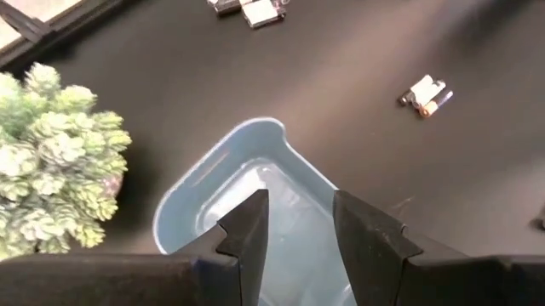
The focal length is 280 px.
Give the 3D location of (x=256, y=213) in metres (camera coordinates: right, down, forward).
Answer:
(-0.005, 0.017, 0.081)

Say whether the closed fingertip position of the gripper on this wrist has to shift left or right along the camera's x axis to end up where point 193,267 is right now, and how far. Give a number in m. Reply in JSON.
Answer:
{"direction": "left", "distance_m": 0.021}

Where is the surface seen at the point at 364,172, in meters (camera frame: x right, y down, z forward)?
(0.108, 0.020, 0.334)

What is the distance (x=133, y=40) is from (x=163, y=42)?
3.7 cm

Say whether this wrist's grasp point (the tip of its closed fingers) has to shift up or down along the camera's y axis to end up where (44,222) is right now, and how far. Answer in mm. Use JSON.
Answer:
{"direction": "down", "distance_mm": 28}

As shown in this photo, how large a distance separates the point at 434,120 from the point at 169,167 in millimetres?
339

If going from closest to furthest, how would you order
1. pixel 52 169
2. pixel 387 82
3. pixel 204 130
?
1. pixel 52 169
2. pixel 204 130
3. pixel 387 82

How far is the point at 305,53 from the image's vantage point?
363 mm

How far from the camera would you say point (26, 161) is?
168mm

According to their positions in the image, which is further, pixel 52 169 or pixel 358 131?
pixel 358 131

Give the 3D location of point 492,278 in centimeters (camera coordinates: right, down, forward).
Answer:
(2.9, 1.7, 3.7)

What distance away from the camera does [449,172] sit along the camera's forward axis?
1.135 feet

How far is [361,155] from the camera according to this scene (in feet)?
1.110

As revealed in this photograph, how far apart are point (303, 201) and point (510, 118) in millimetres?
314

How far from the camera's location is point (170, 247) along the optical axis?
0.237m

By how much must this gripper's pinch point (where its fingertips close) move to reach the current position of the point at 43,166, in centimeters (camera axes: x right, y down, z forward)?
(-16.5, -1.2, 7.3)

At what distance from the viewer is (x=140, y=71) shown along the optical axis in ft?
1.092

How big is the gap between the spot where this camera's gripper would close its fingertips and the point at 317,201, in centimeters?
21.4

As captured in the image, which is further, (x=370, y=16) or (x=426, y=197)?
(x=370, y=16)

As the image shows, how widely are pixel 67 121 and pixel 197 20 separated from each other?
0.228 metres

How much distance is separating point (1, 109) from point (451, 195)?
434mm

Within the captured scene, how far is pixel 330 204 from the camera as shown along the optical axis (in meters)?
0.305

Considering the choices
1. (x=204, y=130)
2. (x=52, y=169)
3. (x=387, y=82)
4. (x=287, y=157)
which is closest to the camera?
(x=52, y=169)

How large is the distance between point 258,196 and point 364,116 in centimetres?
28.8

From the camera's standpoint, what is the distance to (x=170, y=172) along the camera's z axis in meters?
0.309

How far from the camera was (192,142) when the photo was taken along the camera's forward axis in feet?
1.049
